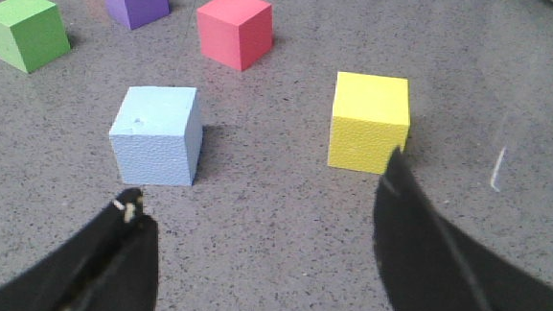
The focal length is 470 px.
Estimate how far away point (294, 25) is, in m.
0.608
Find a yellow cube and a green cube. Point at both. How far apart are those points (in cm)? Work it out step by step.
Yellow cube: pixel (371, 111), depth ≈ 37.8 cm
Green cube: pixel (23, 25), depth ≈ 51.4 cm
Difference in the image plane ≈ 35.3 cm
Depth difference = 51.4 - 37.8 = 13.6 cm
Straight-line distance = √(difference in the image plane² + depth difference²) = √(35.3² + 13.6²) = 37.8 cm
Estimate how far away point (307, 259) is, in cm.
34.4
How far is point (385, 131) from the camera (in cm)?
37.4
